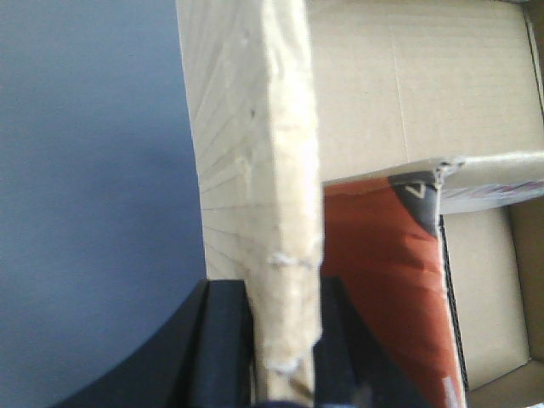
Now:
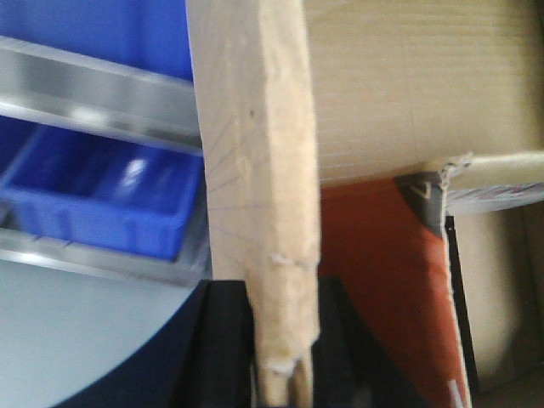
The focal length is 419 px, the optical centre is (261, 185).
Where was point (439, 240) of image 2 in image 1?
[434, 239]
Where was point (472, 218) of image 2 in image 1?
[461, 216]
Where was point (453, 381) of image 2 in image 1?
[448, 378]
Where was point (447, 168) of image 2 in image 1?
[441, 168]
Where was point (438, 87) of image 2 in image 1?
[428, 86]
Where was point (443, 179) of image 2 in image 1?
[437, 179]
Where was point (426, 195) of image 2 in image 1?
[420, 195]
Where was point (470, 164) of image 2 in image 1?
[464, 164]
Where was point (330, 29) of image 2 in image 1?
[322, 27]
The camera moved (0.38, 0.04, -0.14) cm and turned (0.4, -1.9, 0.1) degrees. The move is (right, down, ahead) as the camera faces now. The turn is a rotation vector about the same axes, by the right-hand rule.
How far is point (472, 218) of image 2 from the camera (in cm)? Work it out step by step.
Match in image 1: (461, 216)
Lens distortion: small
With the camera's turn undone = (461, 216) rotated by (-0.4, 1.9, -0.1) degrees = (479, 219)
Parallax in x = 479 - 472 = 7 px, too small to triangulate
Depth by eye ≈ 31.8 cm
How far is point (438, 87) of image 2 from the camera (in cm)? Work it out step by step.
Match in image 1: (428, 86)
Lens distortion: small
With the camera's turn undone = (428, 86) rotated by (-0.4, 1.9, -0.1) degrees = (444, 87)
Parallax in x = 444 - 438 = 6 px, too small to triangulate
Depth by eye ≈ 30.8 cm
